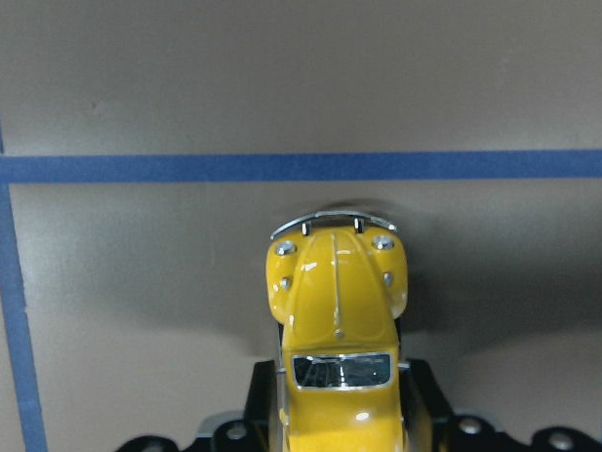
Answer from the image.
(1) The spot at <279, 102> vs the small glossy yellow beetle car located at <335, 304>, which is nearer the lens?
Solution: The closer one is the small glossy yellow beetle car located at <335, 304>.
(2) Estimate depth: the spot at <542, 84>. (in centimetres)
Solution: The spot at <542, 84> sits about 15.7 cm away.
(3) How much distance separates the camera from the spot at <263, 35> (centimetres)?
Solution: The spot at <263, 35> sits about 15.8 cm away.
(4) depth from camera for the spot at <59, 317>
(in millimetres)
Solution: Roughly 182 mm.
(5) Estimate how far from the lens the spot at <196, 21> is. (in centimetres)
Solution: The depth is 15.8 cm.
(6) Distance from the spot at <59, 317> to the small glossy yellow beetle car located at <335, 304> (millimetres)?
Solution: Estimated: 117 mm.
